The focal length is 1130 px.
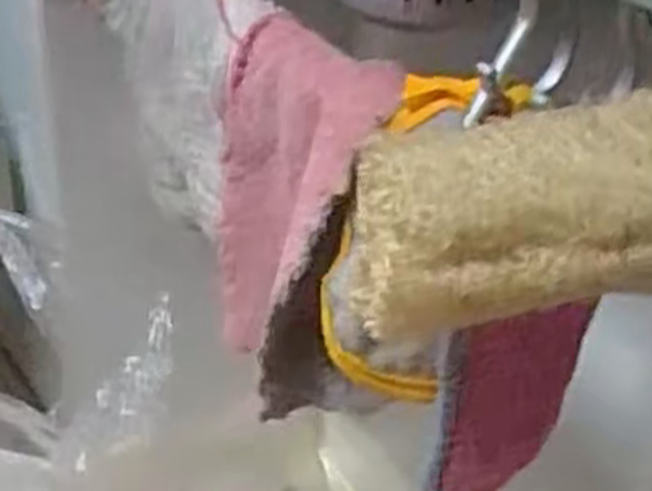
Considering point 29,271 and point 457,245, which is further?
point 29,271

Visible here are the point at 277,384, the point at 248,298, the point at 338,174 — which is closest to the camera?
the point at 338,174

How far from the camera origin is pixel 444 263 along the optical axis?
28.4 cm

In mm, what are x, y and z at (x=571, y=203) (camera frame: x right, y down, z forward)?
(62, -11, 290)

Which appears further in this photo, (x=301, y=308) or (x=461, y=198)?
(x=301, y=308)

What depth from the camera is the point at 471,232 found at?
0.930 ft

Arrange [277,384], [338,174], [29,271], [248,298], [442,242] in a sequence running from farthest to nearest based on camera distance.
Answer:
[29,271] → [248,298] → [277,384] → [338,174] → [442,242]

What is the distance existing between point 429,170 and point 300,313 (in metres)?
0.14

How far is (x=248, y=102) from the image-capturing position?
460mm

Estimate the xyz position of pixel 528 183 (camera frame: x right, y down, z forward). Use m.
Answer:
(0.051, -0.015, 0.289)

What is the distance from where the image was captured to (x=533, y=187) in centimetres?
28.8

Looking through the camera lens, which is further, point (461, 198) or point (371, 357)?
point (371, 357)

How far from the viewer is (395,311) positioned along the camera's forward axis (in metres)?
0.29

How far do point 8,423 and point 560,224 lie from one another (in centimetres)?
38.8

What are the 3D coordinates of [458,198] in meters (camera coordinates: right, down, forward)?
(0.033, -0.012, 0.285)

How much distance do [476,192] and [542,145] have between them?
0.094 feet

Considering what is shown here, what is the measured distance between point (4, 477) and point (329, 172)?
19.8cm

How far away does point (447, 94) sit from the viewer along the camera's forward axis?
14.40 inches

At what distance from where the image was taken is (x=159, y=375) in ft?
1.93

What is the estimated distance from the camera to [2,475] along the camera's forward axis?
0.47m

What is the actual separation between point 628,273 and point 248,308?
0.763 ft

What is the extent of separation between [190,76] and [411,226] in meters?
0.25

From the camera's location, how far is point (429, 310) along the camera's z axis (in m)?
0.30
